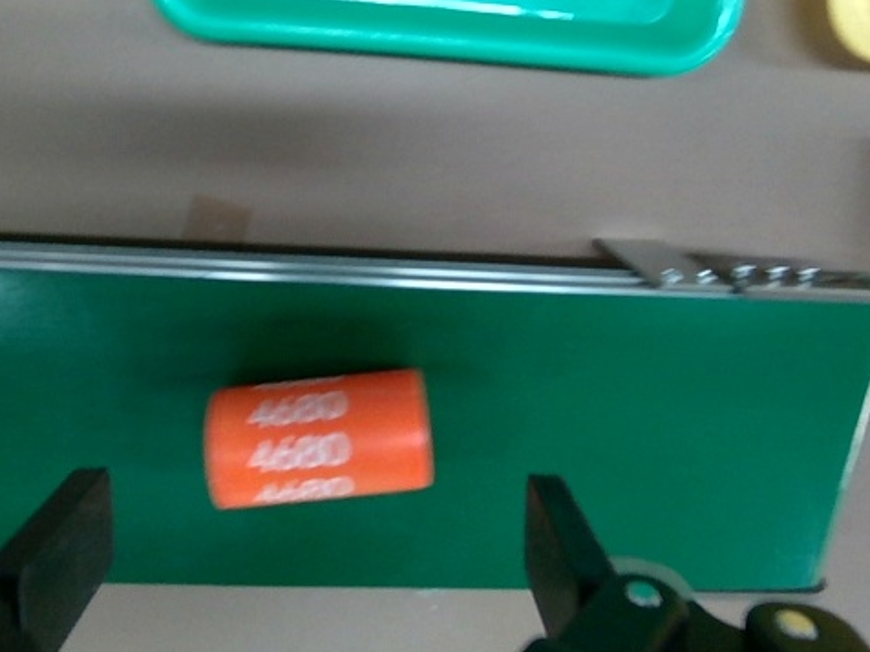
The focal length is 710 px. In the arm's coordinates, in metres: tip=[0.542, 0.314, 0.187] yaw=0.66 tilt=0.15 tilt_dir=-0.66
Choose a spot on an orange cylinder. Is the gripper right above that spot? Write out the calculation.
Orange cylinder: at (318, 435)
Where the gripper would land: (330, 305)
Error right in the picture ≈ -0.004 m
Error up in the picture ≈ -0.035 m
Picture right, in the arm's axes = (cos(yaw), sin(yaw)) = (cos(0.66), sin(0.66)) = (0.790, 0.613)
Picture up, in the arm's axes = (-sin(yaw), cos(yaw)) = (-0.613, 0.790)
Move = error right × picture right + error up × picture up = -0.004 × (0.790, 0.613) + (-0.035) × (-0.613, 0.790) = (0.018, -0.030) m
Target = tip + move = (0.542, 0.314) + (0.018, -0.030) = (0.560, 0.284) m
Length of the move = √(0.018² + (-0.030)²) = 0.035 m
Lined up (within 0.02 m)? 0.035 ≥ 0.02, so no
